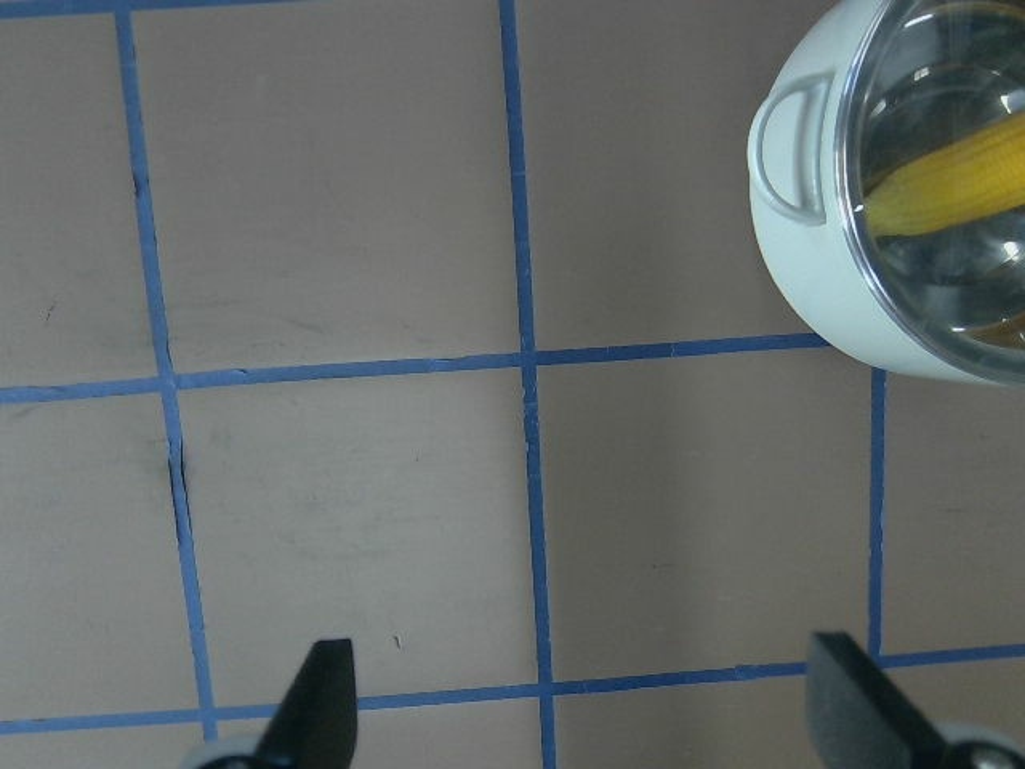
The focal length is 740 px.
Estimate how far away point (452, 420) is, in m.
0.502
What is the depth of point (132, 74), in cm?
46.5
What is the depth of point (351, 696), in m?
0.143
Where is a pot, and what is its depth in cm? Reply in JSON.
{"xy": [888, 136], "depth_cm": 44.7}
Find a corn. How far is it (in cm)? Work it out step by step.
Location: (969, 180)
Opposite edges: (938, 151), (969, 219)
Span in pixels = √((969 - 938)² + (219 - 151)²) = 75 px
True span ≈ 4.2 cm
Depth = focal length · true span / span in pixels = 740 · 4.2 / 75 = 41.4 cm
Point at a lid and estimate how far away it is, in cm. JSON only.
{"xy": [931, 127], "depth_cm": 44.9}
